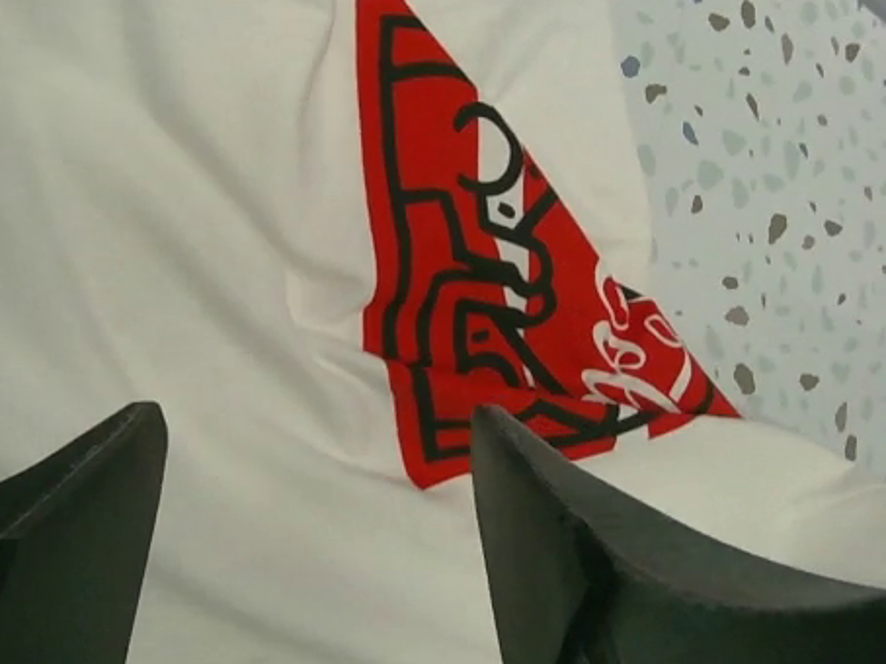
[request] What's the distance between the gripper's fingertips and the white cloth at x=98, y=63? Round it. Spell it out.
[reply] twenty-one centimetres
